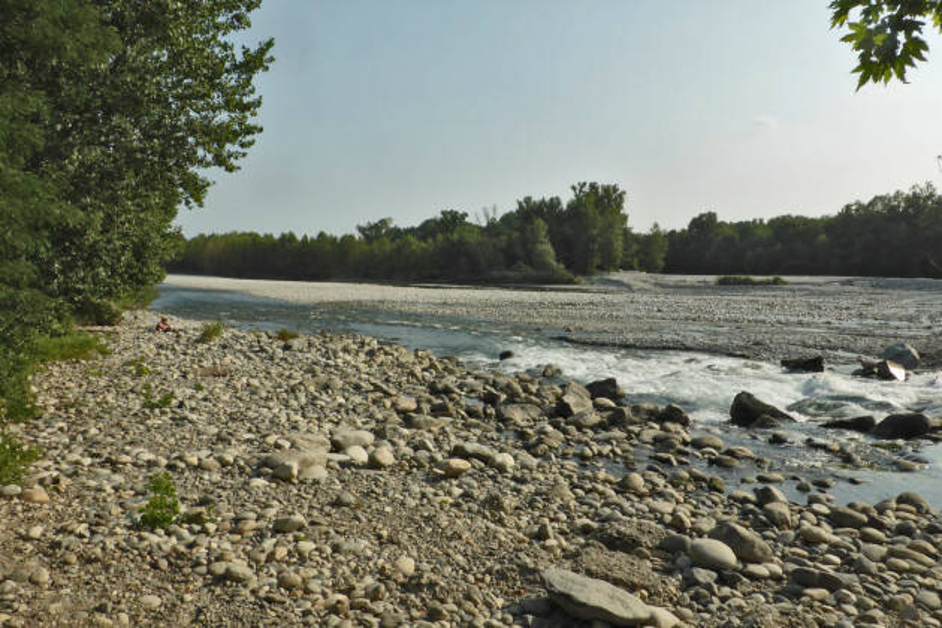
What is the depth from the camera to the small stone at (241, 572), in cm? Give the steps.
Edges: (225, 569), (254, 578)
Actual span across the line of sight ≈ 26.7 cm
Apparent span = sqrt((254 - 225)^2 + (578 - 569)^2) = 30 px
Focal length ≈ 580 px
Distance from the camera = focal length * actual span / apparent span = 580 * 26.7 / 30 = 516.2 cm
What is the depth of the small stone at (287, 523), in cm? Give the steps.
Edges: (272, 528), (306, 520)
Actual span across the line of sight ≈ 36.8 cm
Apparent span = sqrt((306 - 272)^2 + (528 - 520)^2) = 35 px
Distance from the camera = focal length * actual span / apparent span = 580 * 36.8 / 35 = 609.8 cm
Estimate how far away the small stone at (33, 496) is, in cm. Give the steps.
Edges: (19, 496), (49, 496)
Actual span across the line of sight ≈ 31.1 cm
Apparent span = 49 - 19 = 30 px
Distance from the camera = focal length * actual span / apparent span = 580 * 31.1 / 30 = 601.3 cm
